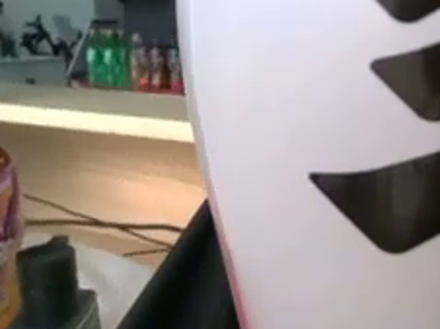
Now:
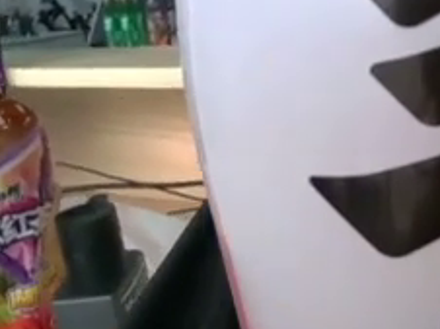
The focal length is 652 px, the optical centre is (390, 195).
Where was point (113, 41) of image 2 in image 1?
[94, 74]
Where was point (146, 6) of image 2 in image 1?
[131, 42]
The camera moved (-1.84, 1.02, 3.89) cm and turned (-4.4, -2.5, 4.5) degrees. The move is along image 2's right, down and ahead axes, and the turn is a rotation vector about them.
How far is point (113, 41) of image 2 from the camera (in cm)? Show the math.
In image 1: (94, 74)
Lens distortion: small
With the camera's turn undone = (94, 74) rotated by (4.4, 2.5, -4.5) degrees = (113, 47)
Disparity in y = 47 − 41 = 6 px, too small to triangulate
Depth by eye ≈ 207.7 cm
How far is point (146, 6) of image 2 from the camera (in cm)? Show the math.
In image 1: (131, 42)
Lens distortion: small
With the camera's turn undone = (131, 42) rotated by (4.4, 2.5, -4.5) degrees = (145, 11)
Disparity in y = 11 − 6 = 5 px, too small to triangulate
Depth by eye ≈ 212.0 cm
